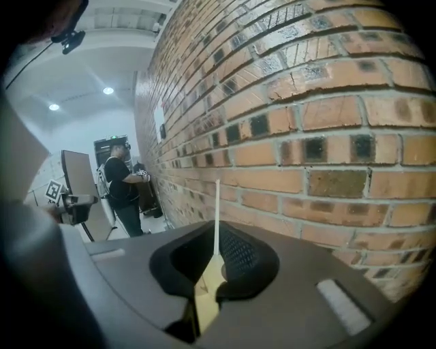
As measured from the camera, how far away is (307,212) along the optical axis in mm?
165

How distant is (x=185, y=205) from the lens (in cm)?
70.5

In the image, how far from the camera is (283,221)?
21.0 centimetres

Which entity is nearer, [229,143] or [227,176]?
[229,143]

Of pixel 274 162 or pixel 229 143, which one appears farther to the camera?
pixel 229 143

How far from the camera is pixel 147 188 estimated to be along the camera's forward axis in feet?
7.37

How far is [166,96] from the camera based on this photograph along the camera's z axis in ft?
1.64

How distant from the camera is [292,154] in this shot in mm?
168

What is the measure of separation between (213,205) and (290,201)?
11.81 inches

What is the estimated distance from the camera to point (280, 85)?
14.3 centimetres

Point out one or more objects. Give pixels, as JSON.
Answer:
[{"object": "card", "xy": [216, 205]}]

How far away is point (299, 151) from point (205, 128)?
10.94 inches

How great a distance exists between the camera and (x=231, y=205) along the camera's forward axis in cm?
33.4

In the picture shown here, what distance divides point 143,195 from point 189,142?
8.295 feet

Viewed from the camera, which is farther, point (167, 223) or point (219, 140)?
point (167, 223)

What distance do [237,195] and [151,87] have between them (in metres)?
1.29

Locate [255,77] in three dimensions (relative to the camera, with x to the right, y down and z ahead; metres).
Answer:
(0.080, -0.199, 0.169)

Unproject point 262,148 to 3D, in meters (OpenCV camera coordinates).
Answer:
(0.095, -0.047, 0.210)
